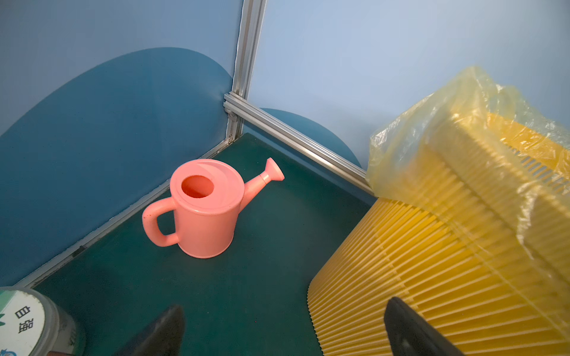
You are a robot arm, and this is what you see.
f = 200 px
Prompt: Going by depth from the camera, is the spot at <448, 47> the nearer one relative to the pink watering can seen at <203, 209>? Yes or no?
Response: no

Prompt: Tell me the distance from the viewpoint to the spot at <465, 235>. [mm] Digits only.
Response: 122

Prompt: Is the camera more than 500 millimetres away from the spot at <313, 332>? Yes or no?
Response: no

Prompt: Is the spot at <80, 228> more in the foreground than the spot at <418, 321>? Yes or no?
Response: no

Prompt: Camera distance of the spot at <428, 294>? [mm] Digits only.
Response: 146

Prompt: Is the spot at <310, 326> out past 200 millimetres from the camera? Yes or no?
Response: yes

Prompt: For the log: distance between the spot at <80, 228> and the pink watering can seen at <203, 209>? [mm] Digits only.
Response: 221

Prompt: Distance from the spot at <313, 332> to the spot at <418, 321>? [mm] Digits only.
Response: 278

